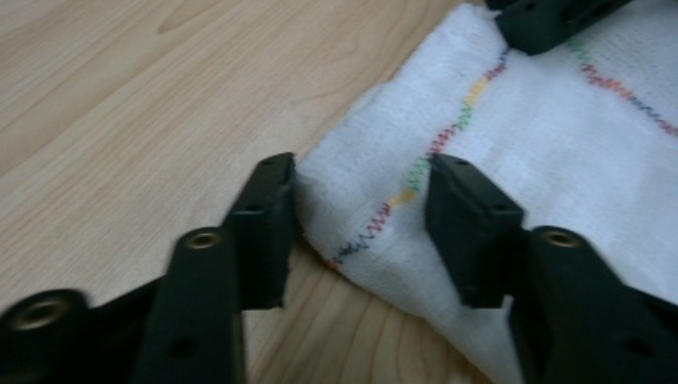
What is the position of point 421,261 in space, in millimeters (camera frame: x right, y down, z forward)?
(20, 17, 83)

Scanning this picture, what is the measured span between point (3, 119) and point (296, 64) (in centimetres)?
10.1

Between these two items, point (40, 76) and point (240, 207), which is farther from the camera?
point (40, 76)

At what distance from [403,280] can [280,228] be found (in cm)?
3.3

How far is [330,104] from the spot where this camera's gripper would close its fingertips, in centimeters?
3.9

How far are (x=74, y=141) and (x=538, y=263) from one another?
0.454 feet

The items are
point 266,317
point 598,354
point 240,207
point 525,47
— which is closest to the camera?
point 598,354

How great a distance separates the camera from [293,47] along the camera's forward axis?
13.6cm

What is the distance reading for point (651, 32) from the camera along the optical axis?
0.126 metres

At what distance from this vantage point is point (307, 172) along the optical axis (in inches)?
3.34

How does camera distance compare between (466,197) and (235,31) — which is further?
(235,31)

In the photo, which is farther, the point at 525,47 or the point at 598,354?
the point at 525,47

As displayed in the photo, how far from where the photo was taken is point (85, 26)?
0.134m

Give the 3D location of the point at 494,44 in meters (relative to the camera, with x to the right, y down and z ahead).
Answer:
(0.054, -0.052, 0.120)

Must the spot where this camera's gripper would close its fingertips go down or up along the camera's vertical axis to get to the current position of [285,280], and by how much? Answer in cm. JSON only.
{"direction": "down", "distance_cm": 1.8}

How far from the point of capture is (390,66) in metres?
0.136

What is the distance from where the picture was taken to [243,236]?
0.071 meters

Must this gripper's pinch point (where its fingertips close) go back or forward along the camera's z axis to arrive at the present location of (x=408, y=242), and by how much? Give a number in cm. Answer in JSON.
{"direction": "back", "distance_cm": 2.7}

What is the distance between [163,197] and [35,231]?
37 millimetres

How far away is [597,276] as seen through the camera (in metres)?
0.057

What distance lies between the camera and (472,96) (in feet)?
0.359

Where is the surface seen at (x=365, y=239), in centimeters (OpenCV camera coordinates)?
(0.6, 1.1, 8.4)

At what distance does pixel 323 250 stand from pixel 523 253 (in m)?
0.051

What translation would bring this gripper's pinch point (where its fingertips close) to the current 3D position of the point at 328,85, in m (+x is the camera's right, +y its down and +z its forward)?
(-0.014, -0.042, 0.019)

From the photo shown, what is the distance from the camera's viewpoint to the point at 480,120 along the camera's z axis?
0.348ft

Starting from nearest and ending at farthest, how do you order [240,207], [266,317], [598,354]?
[598,354] < [240,207] < [266,317]

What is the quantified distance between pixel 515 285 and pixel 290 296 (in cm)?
6.0
